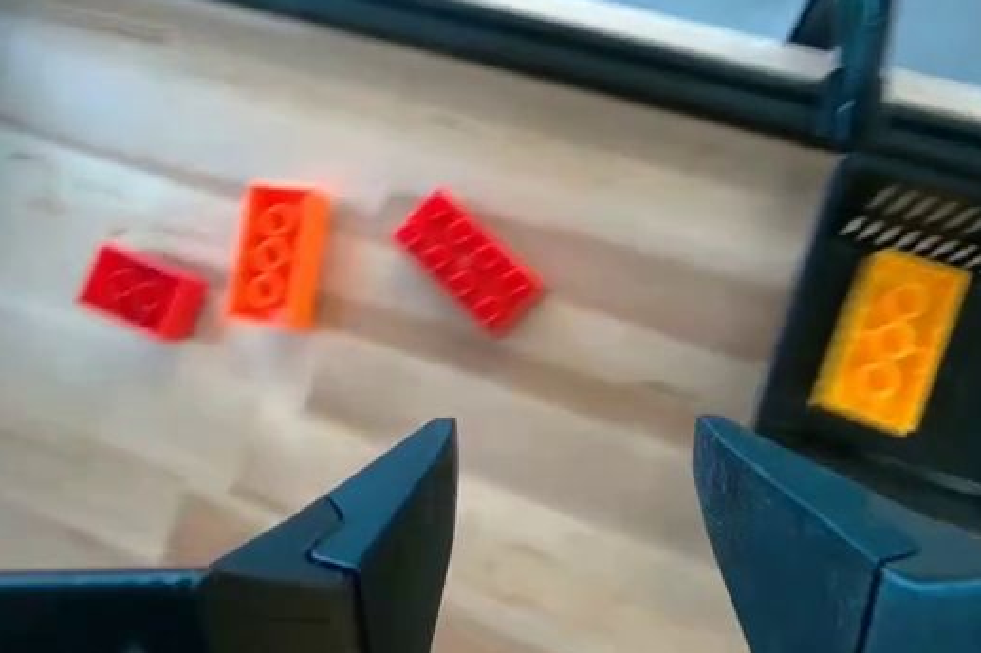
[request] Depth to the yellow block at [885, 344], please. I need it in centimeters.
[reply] 24.0 centimeters
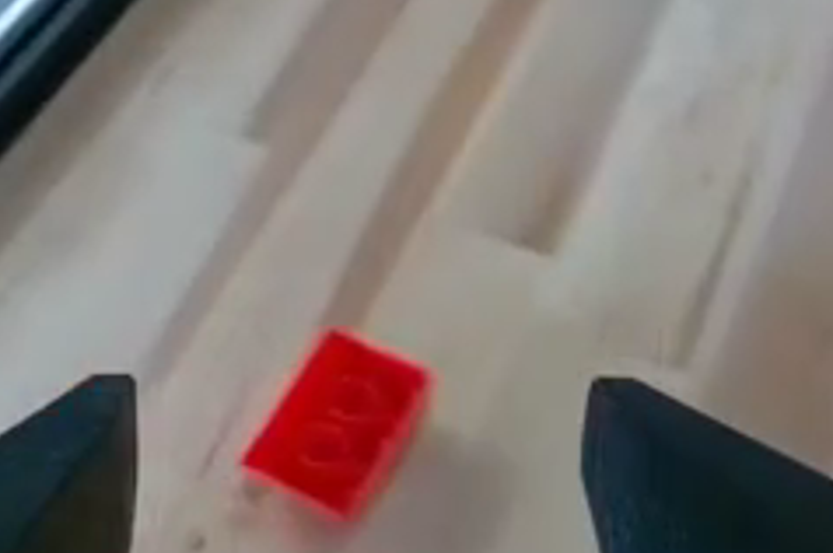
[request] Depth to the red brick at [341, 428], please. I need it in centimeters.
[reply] 29.6 centimeters
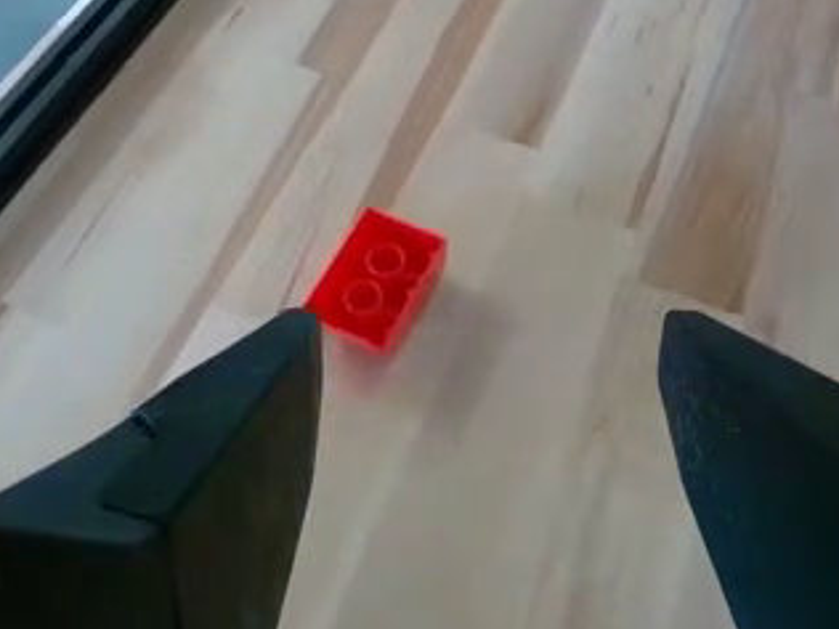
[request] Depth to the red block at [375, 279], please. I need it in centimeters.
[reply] 29.3 centimeters
